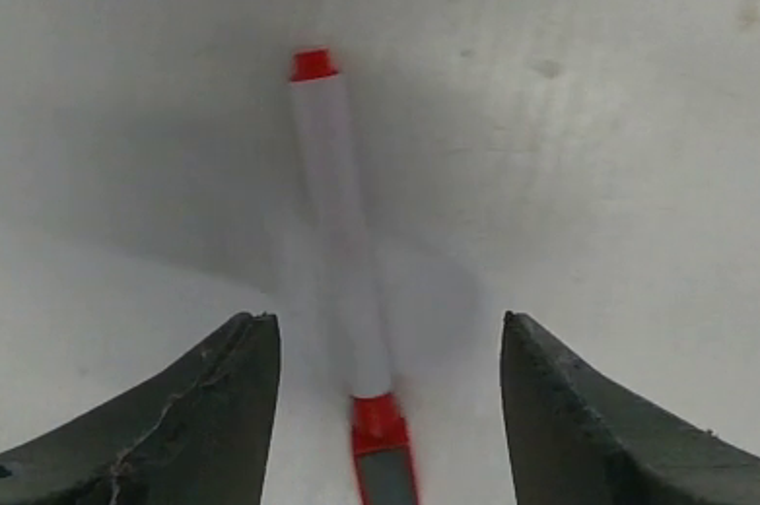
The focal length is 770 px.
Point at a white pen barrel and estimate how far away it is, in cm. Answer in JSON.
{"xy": [321, 103], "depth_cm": 15.2}
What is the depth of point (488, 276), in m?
0.164
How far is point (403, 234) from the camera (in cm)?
16.0
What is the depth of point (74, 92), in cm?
14.8
